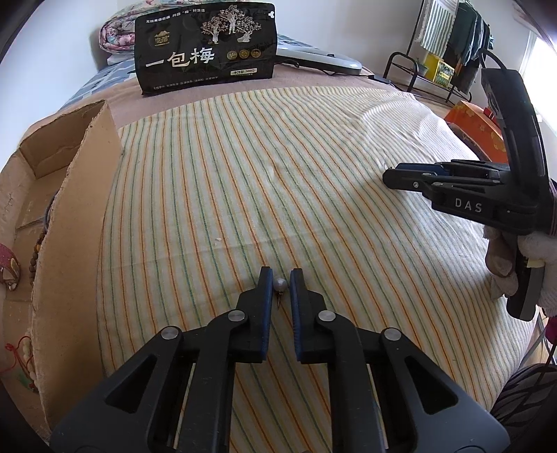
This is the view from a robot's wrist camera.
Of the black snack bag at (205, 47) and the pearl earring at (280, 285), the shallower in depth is the pearl earring.
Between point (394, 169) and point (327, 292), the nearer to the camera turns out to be point (327, 292).
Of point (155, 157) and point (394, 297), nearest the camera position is point (394, 297).
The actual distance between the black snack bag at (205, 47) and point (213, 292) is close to 14 in.
